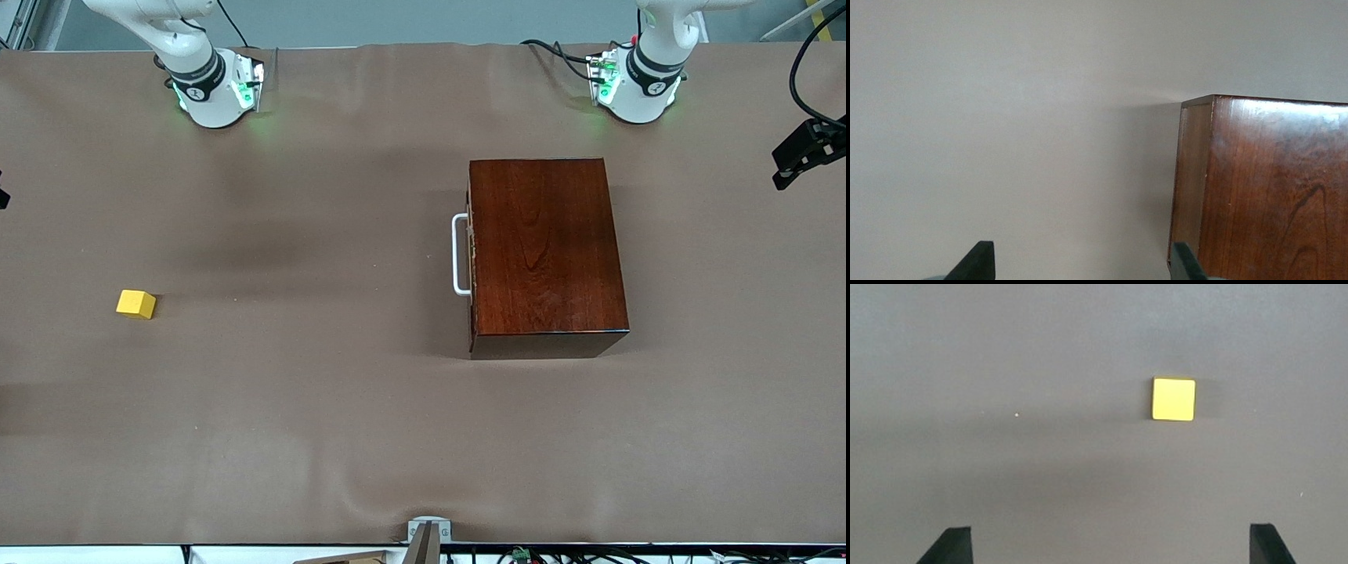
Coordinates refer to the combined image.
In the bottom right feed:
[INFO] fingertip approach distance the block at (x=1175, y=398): 40.6cm
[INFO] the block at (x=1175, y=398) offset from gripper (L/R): right: 5.4cm
